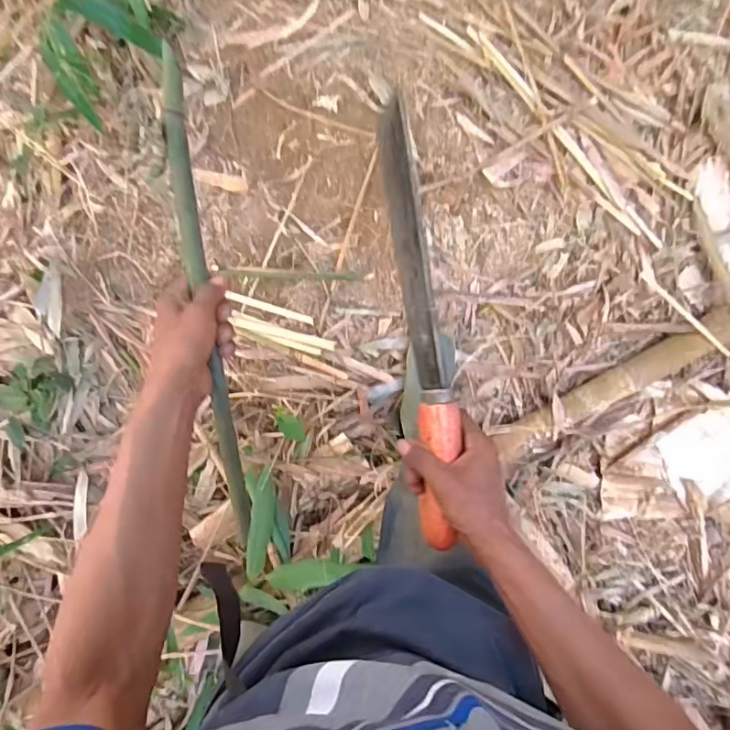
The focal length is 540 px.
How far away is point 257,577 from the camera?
98.1 centimetres

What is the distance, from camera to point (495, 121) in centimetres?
125.1

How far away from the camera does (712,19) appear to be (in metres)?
1.38

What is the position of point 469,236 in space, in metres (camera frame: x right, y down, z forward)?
(0.223, -0.273, 1.224)

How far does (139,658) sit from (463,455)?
287 millimetres

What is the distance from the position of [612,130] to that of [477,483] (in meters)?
1.15

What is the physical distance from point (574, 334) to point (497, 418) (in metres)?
0.25

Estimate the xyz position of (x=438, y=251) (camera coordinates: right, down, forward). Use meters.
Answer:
(0.154, -0.240, 1.209)

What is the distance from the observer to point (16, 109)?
56.50 inches

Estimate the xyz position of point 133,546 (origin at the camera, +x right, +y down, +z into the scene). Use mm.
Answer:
(-160, 126, 349)

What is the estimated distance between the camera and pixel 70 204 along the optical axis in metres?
1.22

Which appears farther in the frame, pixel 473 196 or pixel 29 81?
pixel 29 81

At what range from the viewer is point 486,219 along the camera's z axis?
1.23 meters

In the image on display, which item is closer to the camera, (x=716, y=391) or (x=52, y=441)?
(x=52, y=441)

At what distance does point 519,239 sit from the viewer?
1.25 m

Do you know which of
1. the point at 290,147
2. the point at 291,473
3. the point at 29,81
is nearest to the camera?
the point at 291,473

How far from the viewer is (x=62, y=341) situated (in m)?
1.10

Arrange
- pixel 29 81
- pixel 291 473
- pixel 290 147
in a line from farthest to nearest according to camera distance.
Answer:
1. pixel 29 81
2. pixel 290 147
3. pixel 291 473

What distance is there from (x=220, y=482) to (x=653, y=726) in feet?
2.96

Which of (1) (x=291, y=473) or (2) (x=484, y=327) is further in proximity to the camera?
(2) (x=484, y=327)

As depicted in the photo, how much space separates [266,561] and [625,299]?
0.96 meters

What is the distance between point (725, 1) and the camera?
138.1cm

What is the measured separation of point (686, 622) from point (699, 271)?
0.80 metres
